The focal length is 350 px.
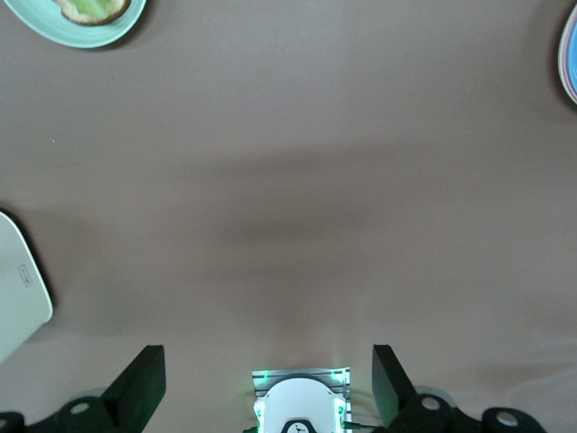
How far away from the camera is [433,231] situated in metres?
0.574

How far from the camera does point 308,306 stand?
63.2 cm

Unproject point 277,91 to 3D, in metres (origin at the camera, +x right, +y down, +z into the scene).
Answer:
(-0.015, -0.177, 0.499)

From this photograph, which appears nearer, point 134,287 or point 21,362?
point 134,287

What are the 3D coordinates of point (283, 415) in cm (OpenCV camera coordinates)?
(-0.8, 36.4, 63.6)

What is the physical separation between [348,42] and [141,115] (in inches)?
12.25

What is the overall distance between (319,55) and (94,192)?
40.4cm

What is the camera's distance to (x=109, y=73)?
49.5cm

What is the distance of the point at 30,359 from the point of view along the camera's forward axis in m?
0.692

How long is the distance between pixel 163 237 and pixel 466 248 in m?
0.507

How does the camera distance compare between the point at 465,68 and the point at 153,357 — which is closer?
the point at 153,357

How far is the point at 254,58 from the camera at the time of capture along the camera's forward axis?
48.4 cm

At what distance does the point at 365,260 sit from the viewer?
1.955ft

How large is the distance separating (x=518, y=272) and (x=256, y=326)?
47.2 cm

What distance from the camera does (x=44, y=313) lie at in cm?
61.7

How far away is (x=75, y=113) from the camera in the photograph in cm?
51.5

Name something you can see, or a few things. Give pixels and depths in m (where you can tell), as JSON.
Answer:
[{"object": "beige toaster", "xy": [17, 288], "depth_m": 0.561}, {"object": "blue plate", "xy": [572, 49]}]

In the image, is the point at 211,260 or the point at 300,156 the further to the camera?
the point at 211,260
